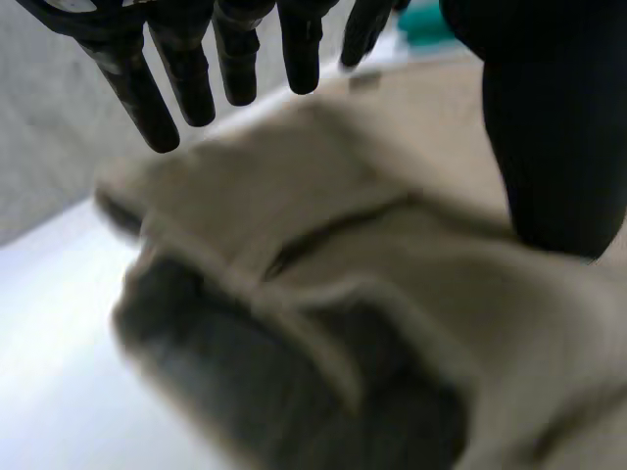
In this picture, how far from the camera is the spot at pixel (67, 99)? 51 centimetres
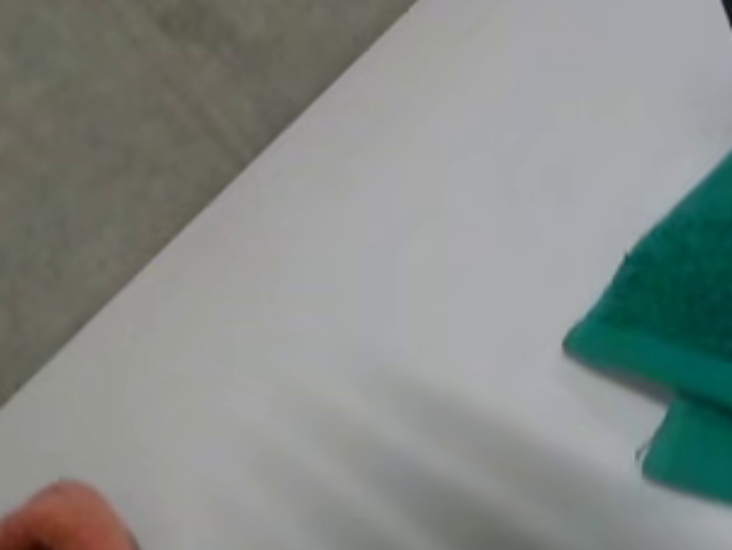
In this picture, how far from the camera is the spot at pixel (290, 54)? 70 centimetres
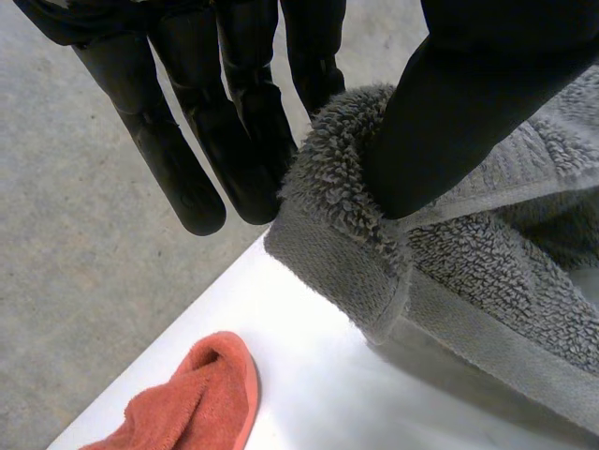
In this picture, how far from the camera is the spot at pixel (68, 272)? 55 centimetres
